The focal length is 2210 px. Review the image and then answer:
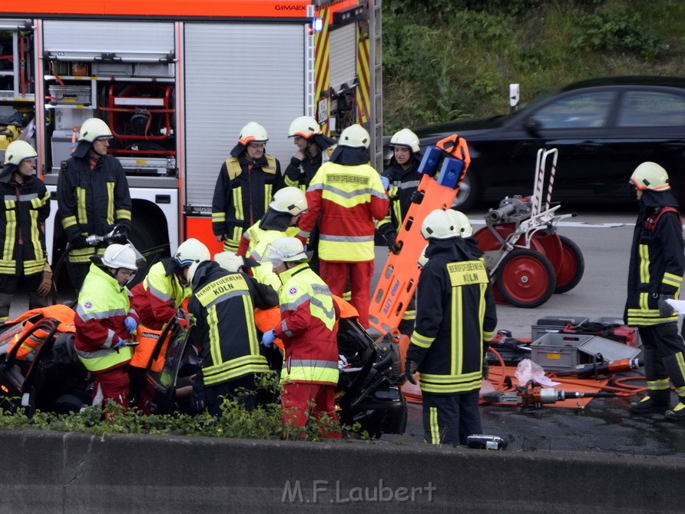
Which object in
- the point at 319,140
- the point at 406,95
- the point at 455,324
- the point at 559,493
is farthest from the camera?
the point at 406,95

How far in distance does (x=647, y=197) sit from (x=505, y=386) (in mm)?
2002

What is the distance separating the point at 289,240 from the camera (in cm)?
1232

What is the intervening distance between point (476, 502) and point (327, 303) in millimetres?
2573

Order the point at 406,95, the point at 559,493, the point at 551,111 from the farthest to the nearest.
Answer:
the point at 406,95 > the point at 551,111 > the point at 559,493

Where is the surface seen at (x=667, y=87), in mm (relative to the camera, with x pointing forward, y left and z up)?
(27346, -4020, 2098)

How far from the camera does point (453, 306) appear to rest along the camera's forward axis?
40.0 feet

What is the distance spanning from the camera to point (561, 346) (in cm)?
1643

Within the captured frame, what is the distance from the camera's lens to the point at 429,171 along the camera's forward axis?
17.1m

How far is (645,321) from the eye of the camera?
14.8 meters

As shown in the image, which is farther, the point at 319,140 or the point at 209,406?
the point at 319,140

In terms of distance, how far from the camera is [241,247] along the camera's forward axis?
58.7 feet

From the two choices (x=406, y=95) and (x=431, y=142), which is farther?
(x=406, y=95)

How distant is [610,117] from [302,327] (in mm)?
16090

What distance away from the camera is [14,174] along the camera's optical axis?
57.7 ft

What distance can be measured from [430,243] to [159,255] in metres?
8.55

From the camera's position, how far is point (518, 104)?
36.7 metres

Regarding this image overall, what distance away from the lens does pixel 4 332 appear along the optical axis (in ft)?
45.7

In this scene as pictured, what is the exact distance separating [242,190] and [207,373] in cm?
666

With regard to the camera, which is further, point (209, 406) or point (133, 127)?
point (133, 127)

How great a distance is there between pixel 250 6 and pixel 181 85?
38.1 inches

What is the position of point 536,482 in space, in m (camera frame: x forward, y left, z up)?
(9.71, -0.85, -0.99)

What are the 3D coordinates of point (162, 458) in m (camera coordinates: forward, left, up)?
(10.11, 0.82, -0.92)
